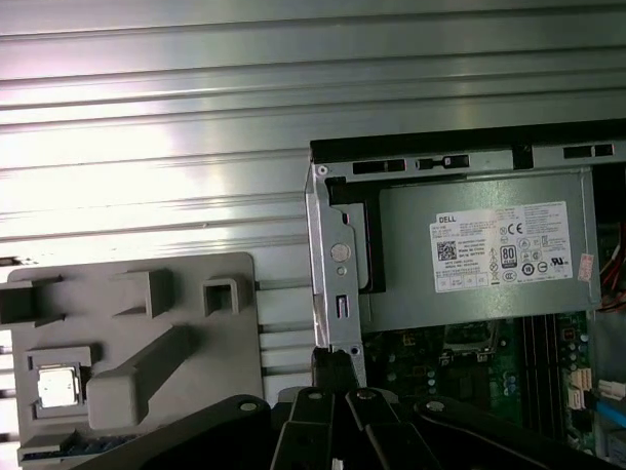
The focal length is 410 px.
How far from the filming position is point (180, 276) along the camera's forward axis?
0.36m

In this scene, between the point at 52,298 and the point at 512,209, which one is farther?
the point at 52,298

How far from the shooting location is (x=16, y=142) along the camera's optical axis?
366 mm

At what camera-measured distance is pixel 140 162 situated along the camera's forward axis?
369 millimetres

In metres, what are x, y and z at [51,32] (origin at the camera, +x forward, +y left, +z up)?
(0.367, 0.237, 0.184)

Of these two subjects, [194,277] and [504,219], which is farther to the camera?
[194,277]

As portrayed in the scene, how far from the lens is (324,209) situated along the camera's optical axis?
202 millimetres

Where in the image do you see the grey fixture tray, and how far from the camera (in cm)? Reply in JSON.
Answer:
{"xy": [228, 384], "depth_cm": 36.6}

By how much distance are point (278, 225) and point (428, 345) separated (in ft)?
0.56

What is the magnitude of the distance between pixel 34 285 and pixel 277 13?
1.029 ft

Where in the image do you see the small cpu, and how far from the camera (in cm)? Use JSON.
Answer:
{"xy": [57, 386], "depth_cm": 34.7}

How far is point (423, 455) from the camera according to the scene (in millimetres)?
83

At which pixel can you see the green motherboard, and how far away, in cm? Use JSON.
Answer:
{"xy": [418, 355], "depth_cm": 35.9}

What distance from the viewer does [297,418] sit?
10.1 cm

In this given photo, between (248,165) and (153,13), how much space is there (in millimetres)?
163

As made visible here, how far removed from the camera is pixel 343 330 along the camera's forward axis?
0.20 m

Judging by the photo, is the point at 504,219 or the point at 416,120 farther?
the point at 416,120

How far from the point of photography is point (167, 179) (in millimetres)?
370

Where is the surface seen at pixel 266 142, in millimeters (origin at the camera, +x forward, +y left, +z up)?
(372, 43, 85)

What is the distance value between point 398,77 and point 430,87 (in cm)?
3.1

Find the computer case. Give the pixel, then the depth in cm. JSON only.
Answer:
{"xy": [333, 232], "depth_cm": 20.2}
